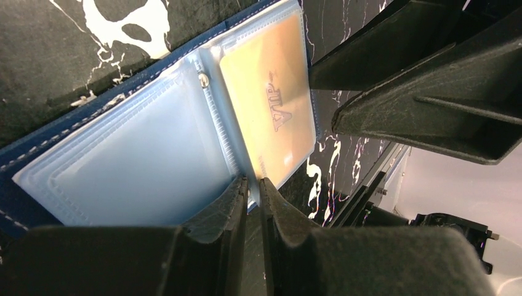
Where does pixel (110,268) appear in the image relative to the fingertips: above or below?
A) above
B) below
B
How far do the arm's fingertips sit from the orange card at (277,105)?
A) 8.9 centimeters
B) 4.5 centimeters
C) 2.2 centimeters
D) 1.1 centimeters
B
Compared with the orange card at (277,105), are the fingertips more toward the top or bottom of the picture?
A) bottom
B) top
A
